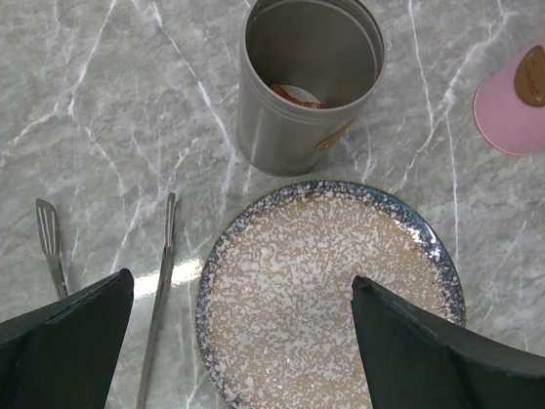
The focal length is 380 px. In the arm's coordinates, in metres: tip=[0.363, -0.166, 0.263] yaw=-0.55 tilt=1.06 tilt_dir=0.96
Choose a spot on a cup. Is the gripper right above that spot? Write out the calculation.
Cup: at (314, 51)
Going straight down, the gripper lands at: (229, 296)
Offset right in the image ≈ 0.071 m
Offset up in the image ≈ 0.221 m
Image right, in the arm's axes = (cos(yaw), sin(yaw)) = (cos(-0.55), sin(-0.55)) = (0.853, -0.523)
Image up, in the arm's axes = (-sin(yaw), cos(yaw)) = (0.523, 0.853)
Move = offset right × image right + offset up × image up = 0.071 × (0.853, -0.523) + 0.221 × (0.523, 0.853) = (0.176, 0.151) m
New position = tip + move = (0.363, -0.166) + (0.176, 0.151) = (0.539, -0.015) m
Length of the move = √(0.176² + 0.151²) = 0.232 m
Lined up (within 0.02 m)? 0.232 ≥ 0.02, so no
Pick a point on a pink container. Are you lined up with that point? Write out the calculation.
Pink container: at (522, 106)
Going straight down, the gripper lands at: (229, 296)
Offset right in the image ≈ 0.289 m
Offset up in the image ≈ 0.190 m
Image right, in the arm's axes = (cos(yaw), sin(yaw)) = (cos(-0.55), sin(-0.55)) = (0.853, -0.523)
Image up, in the arm's axes = (-sin(yaw), cos(yaw)) = (0.523, 0.853)
Move = offset right × image right + offset up × image up = 0.289 × (0.853, -0.523) + 0.190 × (0.523, 0.853) = (0.346, 0.011) m
New position = tip + move = (0.363, -0.166) + (0.346, 0.011) = (0.709, -0.155) m
Length of the move = √(0.346² + 0.011²) = 0.346 m
Lined up (within 0.02 m)? 0.346 ≥ 0.02, so no
